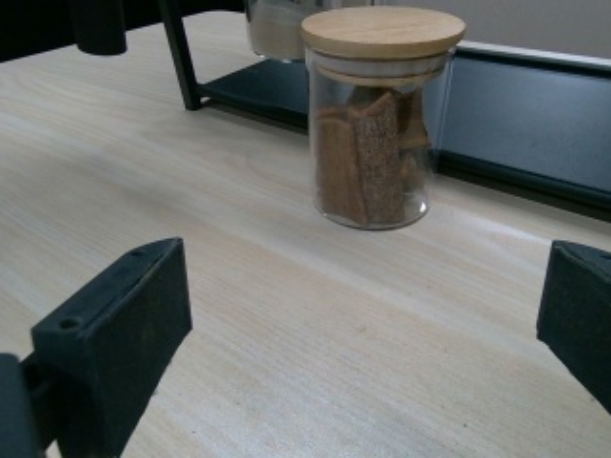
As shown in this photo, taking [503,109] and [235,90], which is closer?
[503,109]

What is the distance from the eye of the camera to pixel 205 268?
18.7cm

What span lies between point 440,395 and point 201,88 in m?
0.279

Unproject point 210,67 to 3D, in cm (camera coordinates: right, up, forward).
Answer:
(-9.4, 16.1, 41.7)

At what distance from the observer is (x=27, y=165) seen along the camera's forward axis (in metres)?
0.272

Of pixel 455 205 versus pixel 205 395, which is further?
pixel 455 205

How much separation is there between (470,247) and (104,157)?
231 millimetres

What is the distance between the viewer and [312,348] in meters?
0.150

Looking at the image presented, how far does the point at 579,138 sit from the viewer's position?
246 millimetres

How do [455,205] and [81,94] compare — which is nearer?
[455,205]

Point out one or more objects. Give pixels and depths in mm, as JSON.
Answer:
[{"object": "wooden lid", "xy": [384, 29], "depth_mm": 162}]

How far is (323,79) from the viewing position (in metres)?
0.170

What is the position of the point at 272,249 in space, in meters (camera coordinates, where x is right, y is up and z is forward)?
(-0.015, -0.009, 0.195)

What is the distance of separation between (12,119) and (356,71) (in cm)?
30.5

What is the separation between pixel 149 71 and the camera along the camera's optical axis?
41.6 cm

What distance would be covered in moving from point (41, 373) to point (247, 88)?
0.301 meters

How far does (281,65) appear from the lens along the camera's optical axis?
14.76 inches

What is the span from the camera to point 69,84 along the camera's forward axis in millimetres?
393
